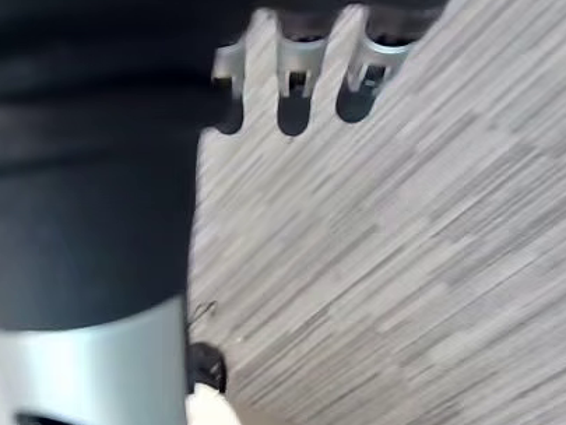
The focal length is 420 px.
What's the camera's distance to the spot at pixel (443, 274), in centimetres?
85.1 cm

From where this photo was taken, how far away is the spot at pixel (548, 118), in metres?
0.869 m

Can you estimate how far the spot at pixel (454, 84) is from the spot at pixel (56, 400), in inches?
46.8 in

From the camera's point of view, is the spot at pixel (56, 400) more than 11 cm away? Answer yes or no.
no

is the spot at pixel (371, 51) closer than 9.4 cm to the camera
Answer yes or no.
no

